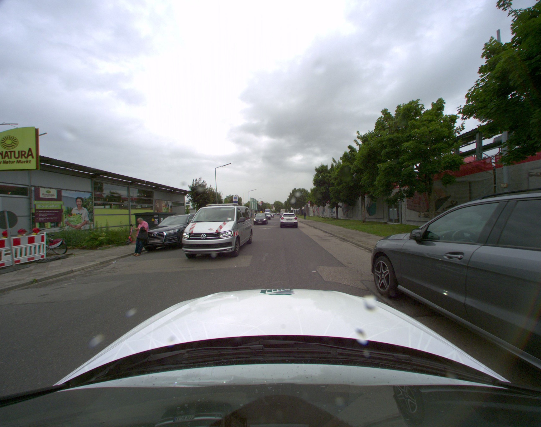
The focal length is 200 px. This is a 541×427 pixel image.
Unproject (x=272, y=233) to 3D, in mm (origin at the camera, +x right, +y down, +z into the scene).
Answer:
(-98, 1549, 14974)

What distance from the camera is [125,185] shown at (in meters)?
18.8

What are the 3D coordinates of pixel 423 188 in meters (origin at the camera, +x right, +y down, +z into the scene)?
(9.08, -1.43, 12.32)

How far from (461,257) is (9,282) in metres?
9.83

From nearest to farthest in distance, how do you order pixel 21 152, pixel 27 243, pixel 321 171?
1. pixel 27 243
2. pixel 21 152
3. pixel 321 171

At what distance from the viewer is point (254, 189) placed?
202ft

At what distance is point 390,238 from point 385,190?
10836 millimetres

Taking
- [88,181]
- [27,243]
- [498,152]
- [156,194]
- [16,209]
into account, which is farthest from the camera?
[156,194]

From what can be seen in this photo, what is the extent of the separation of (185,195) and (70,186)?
54.4ft

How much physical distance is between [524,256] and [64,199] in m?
19.7

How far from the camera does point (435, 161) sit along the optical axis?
10.9 metres

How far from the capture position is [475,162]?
451 inches

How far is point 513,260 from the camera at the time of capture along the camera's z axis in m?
1.73

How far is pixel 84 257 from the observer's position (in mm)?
8304

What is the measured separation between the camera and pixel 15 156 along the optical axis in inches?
320

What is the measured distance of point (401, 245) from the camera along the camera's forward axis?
126 inches

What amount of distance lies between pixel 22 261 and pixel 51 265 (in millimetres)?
949

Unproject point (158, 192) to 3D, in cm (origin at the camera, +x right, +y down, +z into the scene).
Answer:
(-1376, -232, 2404)

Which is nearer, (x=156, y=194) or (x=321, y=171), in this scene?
(x=156, y=194)

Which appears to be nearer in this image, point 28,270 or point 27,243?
point 28,270

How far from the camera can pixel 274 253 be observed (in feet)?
25.2

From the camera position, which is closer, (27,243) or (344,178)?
(27,243)

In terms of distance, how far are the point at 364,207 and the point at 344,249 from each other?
49.7 ft
